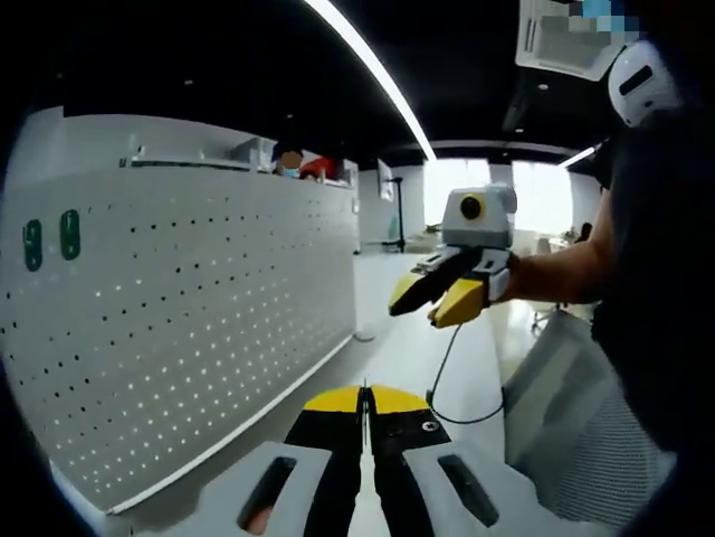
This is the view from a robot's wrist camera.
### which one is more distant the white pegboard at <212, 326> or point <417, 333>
point <417, 333>

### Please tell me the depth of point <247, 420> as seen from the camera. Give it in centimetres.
29.0 cm

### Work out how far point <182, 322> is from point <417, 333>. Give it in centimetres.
53.8 cm

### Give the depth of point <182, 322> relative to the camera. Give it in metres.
0.210 m

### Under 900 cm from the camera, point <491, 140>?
yes

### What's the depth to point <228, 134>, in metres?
2.328 m

